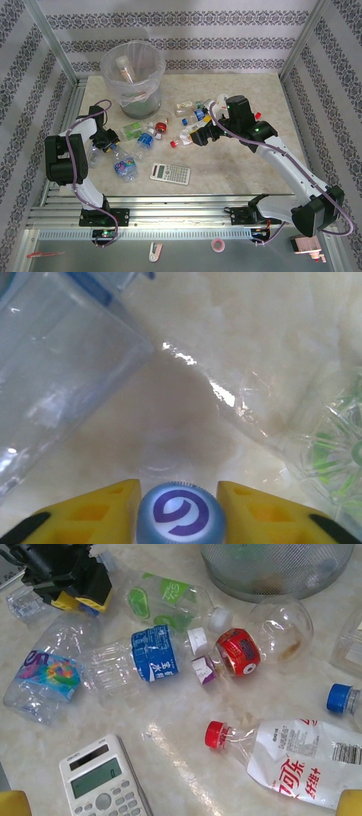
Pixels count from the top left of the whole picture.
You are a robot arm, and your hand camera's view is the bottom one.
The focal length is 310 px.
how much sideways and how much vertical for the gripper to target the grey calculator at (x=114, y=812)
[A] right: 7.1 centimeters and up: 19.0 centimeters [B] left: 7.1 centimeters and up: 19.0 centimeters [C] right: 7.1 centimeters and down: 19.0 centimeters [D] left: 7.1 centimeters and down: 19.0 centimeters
[D]
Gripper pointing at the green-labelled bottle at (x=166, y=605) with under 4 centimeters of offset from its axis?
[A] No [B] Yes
[B]
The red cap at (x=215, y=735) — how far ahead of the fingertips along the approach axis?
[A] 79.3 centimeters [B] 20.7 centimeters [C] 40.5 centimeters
[B]
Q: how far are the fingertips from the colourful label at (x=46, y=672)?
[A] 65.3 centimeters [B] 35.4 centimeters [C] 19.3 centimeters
[B]
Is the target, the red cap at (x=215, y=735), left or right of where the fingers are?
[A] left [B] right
[B]
